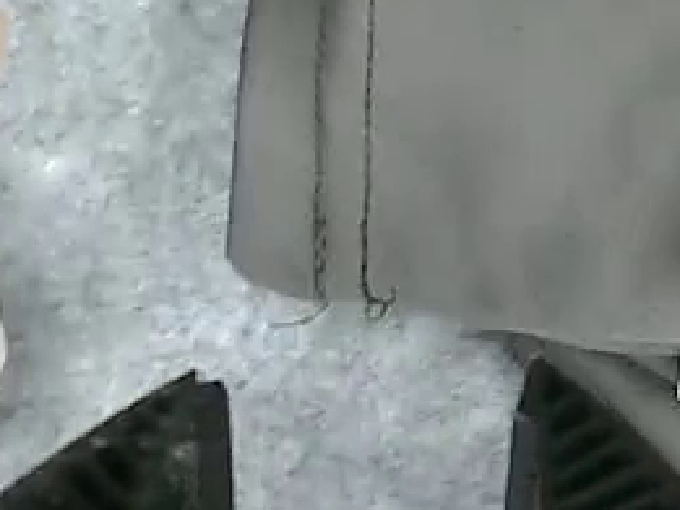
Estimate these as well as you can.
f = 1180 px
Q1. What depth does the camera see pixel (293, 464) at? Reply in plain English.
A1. Looks like 8.6 inches.

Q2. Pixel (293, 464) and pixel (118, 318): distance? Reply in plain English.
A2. ~1.7 inches

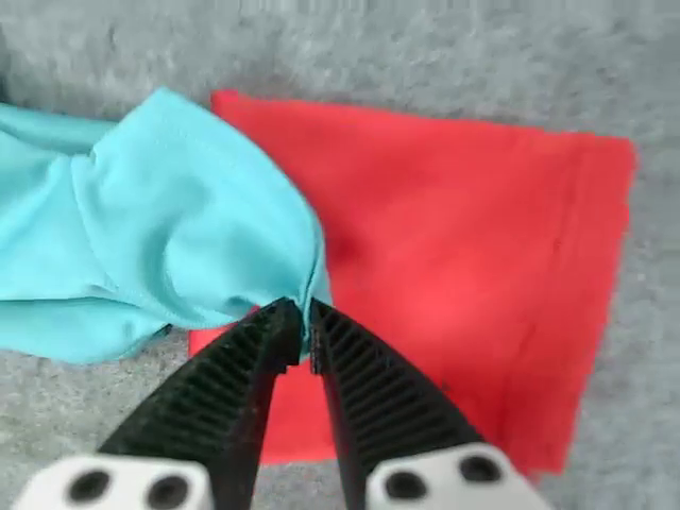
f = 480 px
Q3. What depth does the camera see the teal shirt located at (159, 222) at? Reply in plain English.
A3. Looks like 6.2 inches.

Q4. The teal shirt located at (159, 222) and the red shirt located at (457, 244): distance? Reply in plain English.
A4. ~4.3 inches

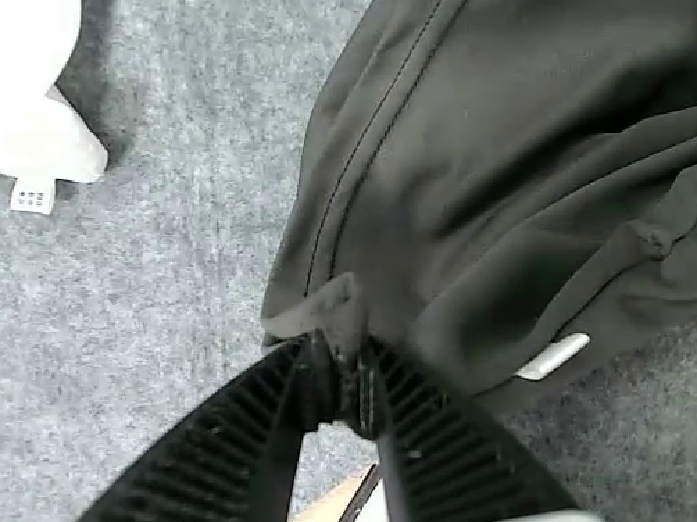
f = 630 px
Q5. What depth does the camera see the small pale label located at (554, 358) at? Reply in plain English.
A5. Looks like 7.2 inches.

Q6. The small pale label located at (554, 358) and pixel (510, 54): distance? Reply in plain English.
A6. ~3.6 inches

